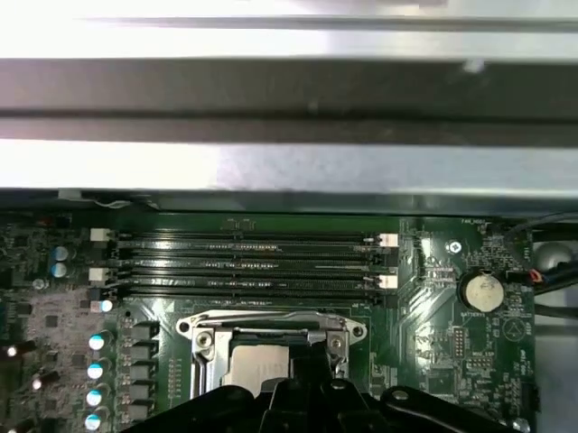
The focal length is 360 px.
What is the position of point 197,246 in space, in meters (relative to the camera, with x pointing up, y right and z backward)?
(-0.014, -0.049, -0.195)

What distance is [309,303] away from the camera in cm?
19.2

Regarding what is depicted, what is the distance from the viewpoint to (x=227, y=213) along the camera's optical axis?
0.192m

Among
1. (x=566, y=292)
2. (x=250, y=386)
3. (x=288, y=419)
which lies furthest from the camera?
(x=566, y=292)

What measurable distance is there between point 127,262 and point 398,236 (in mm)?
149

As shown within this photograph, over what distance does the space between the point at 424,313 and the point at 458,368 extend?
0.035 meters

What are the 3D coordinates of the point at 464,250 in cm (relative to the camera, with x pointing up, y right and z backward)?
(-1.6, 9.7, -19.5)

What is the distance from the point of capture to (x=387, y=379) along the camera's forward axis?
0.627ft

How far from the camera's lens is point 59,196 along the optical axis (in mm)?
157

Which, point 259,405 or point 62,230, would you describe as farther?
point 62,230

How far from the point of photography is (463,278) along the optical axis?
19.3 centimetres

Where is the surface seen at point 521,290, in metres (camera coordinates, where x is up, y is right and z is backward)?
(-0.038, 0.128, -0.193)

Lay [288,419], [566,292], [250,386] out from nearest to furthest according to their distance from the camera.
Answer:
[288,419]
[250,386]
[566,292]

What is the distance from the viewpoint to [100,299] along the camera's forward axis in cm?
17.9

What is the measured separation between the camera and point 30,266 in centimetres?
19.8

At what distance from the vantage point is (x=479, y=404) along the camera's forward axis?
0.190 meters

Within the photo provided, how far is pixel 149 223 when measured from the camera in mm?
197

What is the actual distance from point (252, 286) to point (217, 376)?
5.0cm

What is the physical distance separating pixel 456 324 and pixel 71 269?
0.212 metres

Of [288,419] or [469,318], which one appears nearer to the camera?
[288,419]

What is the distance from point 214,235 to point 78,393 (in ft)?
0.374

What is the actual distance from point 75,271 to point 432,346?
19.9 centimetres

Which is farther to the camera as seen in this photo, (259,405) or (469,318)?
(469,318)
